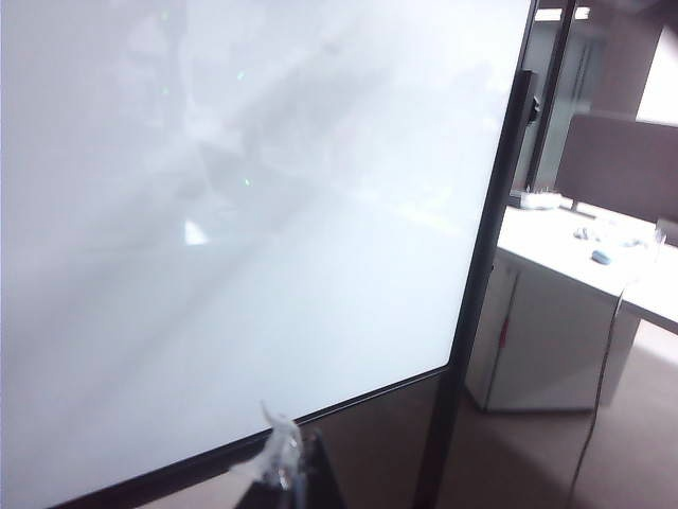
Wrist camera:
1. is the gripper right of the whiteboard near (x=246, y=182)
yes
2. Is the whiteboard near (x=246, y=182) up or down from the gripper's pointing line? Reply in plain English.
Shift down.
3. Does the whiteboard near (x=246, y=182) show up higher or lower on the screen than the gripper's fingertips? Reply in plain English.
The whiteboard near (x=246, y=182) is higher in the image.
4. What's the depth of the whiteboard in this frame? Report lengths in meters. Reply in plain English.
0.485 m.
